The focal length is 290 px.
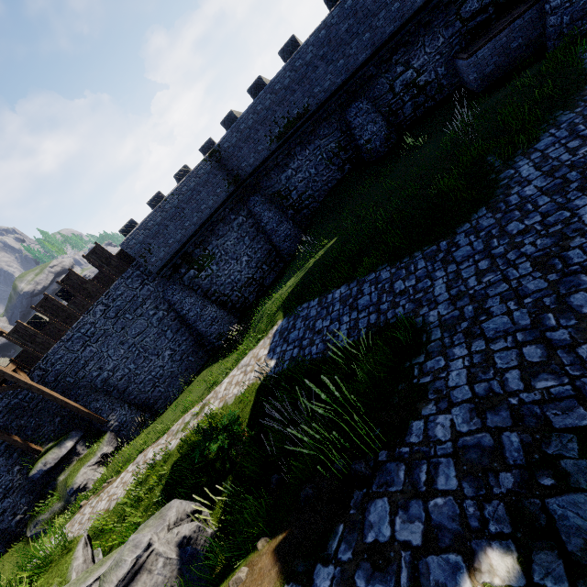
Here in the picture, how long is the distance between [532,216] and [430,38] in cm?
1331

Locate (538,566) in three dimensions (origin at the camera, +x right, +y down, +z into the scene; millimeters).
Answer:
(1905, 2119, 2279)

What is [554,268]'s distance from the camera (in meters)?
4.94

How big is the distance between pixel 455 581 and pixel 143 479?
11.4 metres

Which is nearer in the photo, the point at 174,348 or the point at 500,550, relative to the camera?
the point at 500,550

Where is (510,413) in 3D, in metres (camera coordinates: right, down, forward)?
(2.54, 1.40, 3.44)

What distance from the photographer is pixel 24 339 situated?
659 inches

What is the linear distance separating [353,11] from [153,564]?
19972mm

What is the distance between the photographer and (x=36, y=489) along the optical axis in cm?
1672

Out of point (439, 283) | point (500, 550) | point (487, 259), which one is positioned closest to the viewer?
point (500, 550)

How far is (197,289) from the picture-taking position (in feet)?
66.4

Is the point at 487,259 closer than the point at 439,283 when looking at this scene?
Yes

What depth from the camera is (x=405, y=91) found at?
15570mm

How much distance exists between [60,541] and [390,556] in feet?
23.8

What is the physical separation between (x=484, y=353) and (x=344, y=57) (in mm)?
16350

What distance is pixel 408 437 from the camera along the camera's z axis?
3869mm

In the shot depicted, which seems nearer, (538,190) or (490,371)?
(490,371)

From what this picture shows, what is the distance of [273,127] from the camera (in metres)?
17.2

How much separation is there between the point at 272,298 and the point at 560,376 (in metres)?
12.7

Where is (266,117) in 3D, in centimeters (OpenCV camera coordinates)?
(-156, -1015, 1695)

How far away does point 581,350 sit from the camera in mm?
3658

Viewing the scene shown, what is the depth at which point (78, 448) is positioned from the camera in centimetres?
1734

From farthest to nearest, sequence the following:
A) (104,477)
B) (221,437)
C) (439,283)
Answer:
(104,477) → (221,437) → (439,283)
